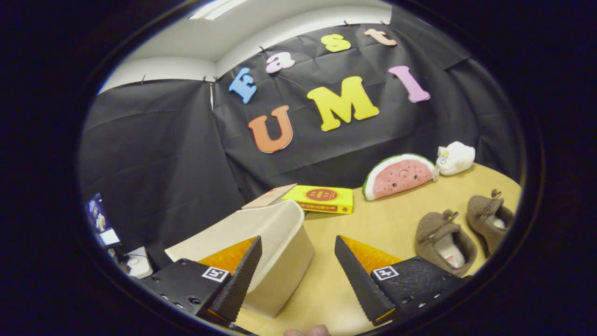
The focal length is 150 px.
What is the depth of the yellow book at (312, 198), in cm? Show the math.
Actual size ≈ 26.2 cm
Edge pixels: (283, 196), (352, 201)
Size in pixels = √((352 - 283)² + (201 - 196)²) = 69 px
Distance = focal length × actual size / size in pixels = 150 × 26.2 / 69 = 57.0 cm
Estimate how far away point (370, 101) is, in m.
0.733
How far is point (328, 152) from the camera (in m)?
0.883
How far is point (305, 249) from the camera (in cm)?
27.9
